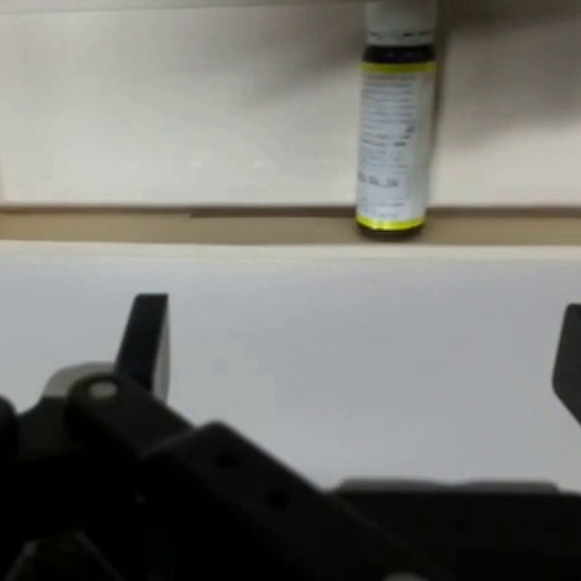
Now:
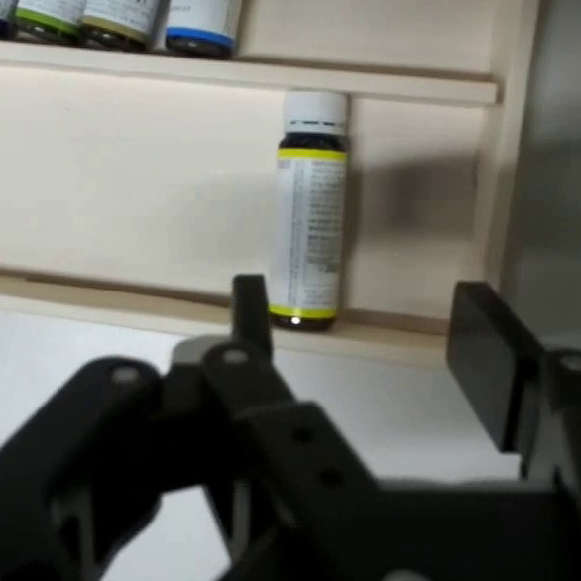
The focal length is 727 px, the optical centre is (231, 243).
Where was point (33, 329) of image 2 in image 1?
[205, 262]
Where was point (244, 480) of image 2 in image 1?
on the gripper
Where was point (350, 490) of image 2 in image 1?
on the gripper
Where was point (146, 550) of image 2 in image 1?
[337, 434]
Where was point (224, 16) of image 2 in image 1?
out of view
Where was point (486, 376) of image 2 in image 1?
on the gripper
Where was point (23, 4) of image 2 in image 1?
out of view
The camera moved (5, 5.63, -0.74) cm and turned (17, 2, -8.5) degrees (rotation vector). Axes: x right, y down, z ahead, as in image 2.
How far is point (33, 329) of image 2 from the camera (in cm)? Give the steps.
Same point in image 1: (205, 262)
Lens distortion: small
Without the rotation = (205, 262) rotated by (-17, -2, 8.5) degrees = (158, 479)
Disparity in y = 479 - 329 = 150 px
Pixels from centre = 479 - 243 = 236 px
Depth = (focal length * move down - pixels from centre * move ahead) / disparity = (727 * 5.63 - 236 * (-0.74)) / 150 = (4093.01 - (-174.64)) / 150 = 4267.65 / 150 = 28.5 cm
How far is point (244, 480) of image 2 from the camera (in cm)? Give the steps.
Same point in image 1: it moves with the camera, so can't triangulate
Estimated depth ~ 10.2 cm
